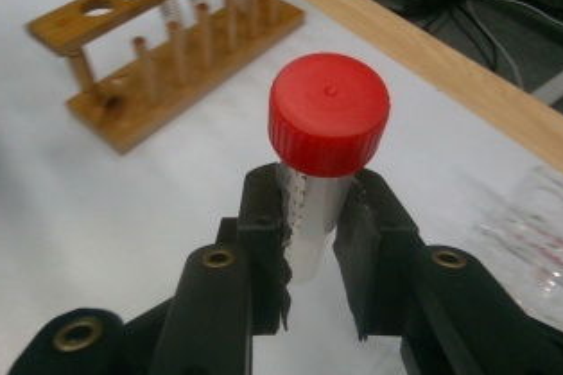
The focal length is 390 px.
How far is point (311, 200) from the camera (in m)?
0.079
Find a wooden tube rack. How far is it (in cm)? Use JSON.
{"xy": [126, 103], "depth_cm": 31.1}
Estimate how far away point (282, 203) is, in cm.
8.7
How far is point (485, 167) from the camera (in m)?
0.309
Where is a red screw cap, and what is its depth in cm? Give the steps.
Pixel: (329, 94)
Edges: (329, 54), (329, 176)
Size in pixels = 176 − 54 = 122 px
Physical size ≈ 1.8 cm
Distance = focal length × physical size / size in pixels = 390 × 1.8 / 122 = 5.8 cm
